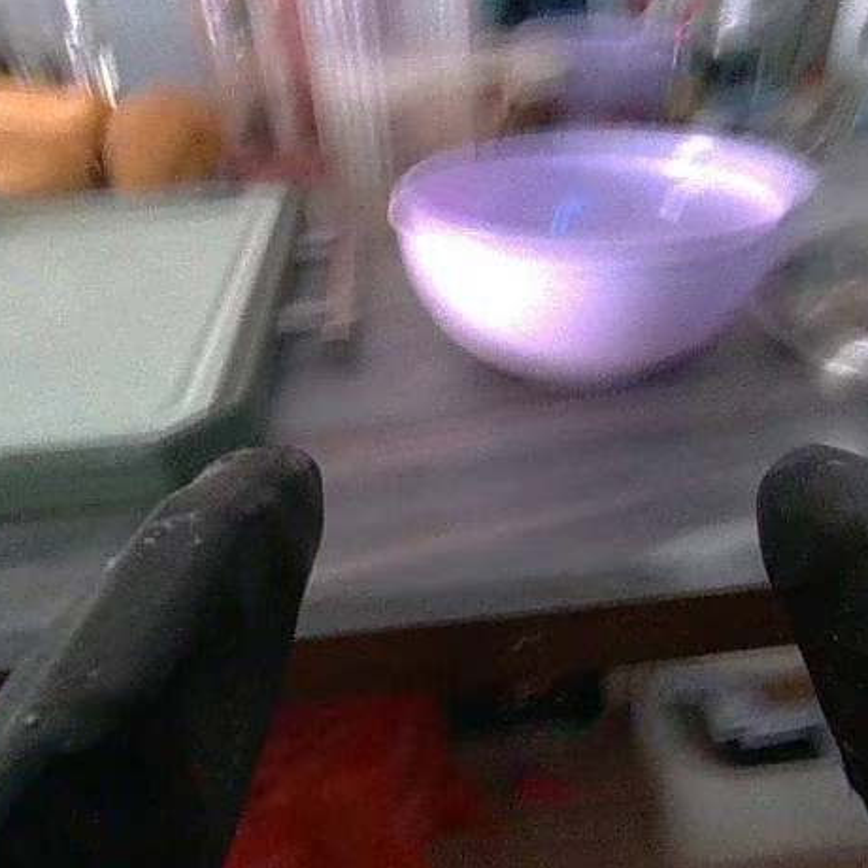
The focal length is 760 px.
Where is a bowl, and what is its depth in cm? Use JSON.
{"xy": [578, 287], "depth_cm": 22.1}
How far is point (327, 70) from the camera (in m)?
0.401
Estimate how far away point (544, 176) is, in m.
0.318
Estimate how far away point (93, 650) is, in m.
0.058
